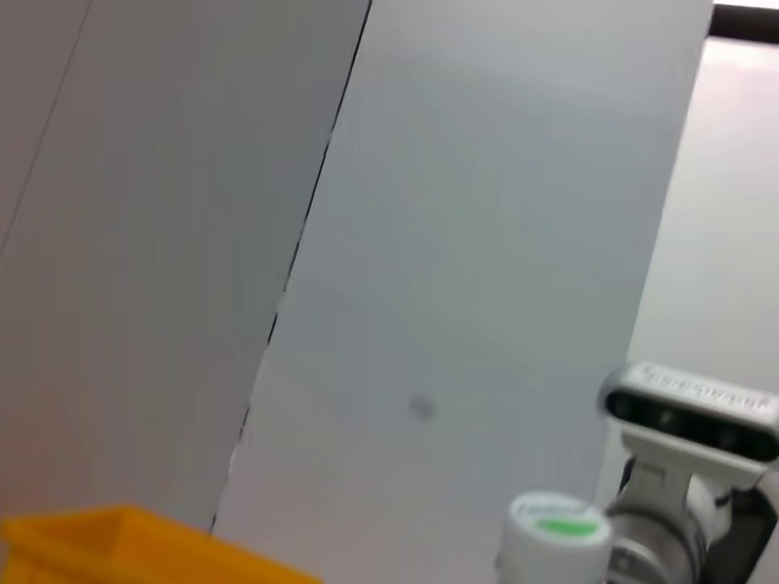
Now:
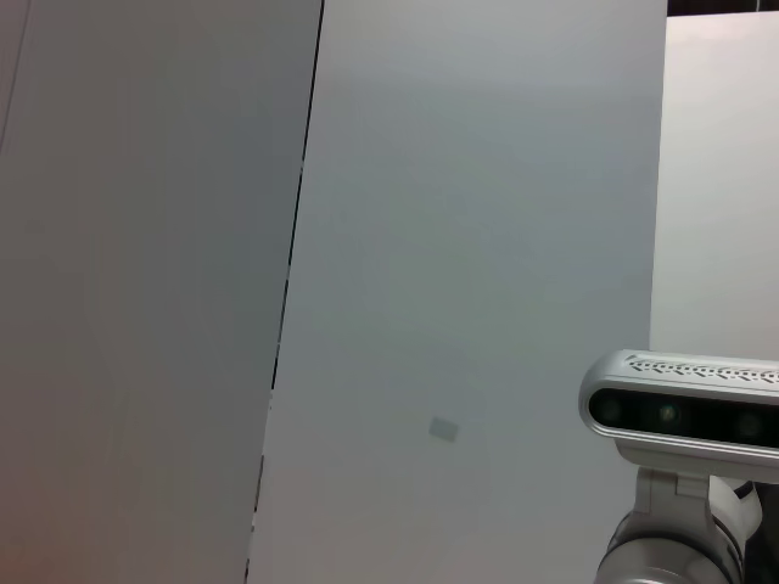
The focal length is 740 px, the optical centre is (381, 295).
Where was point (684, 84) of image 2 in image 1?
[712, 108]
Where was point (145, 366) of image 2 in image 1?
[159, 302]
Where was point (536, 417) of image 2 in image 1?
[512, 409]
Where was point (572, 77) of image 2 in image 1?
[603, 92]
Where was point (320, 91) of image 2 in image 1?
[360, 64]
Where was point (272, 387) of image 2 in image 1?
[268, 340]
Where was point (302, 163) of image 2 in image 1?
[330, 134]
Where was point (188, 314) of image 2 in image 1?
[204, 259]
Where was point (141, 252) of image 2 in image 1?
[172, 195]
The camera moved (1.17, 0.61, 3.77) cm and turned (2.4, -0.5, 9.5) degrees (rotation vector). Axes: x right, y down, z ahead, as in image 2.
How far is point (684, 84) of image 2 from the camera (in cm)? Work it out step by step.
Match in image 1: (712, 108)
Lens distortion: small
With the camera's turn undone = (712, 108) rotated by (-2.4, 0.5, -9.5) degrees = (683, 88)
Parallax in y = 88 - 84 = 4 px, too small to triangulate
Depth ~ 237.7 cm
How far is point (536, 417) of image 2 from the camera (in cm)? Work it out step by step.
Match in image 1: (512, 409)
Lens distortion: small
With the camera's turn undone = (512, 409) rotated by (-2.4, 0.5, -9.5) degrees = (539, 417)
Parallax in x = 539 - 536 = 3 px, too small to triangulate
Depth ~ 76.8 cm
